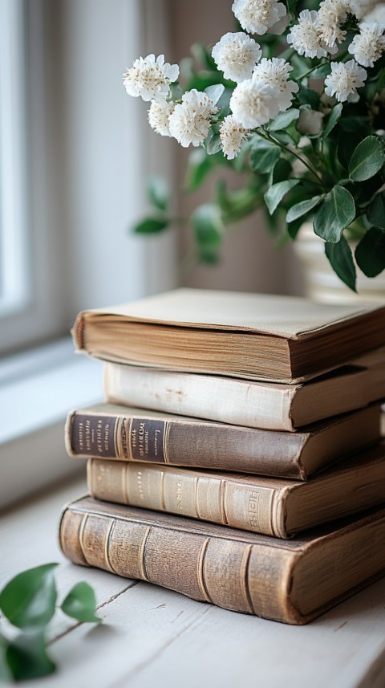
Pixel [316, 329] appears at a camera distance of 913 mm.
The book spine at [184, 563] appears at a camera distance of 913 mm.
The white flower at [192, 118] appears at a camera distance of 864 mm.
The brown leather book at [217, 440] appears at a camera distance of 925 mm.
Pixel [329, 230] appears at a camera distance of 888 mm.
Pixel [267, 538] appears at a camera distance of 892 mm.
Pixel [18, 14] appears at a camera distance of 1300 mm.
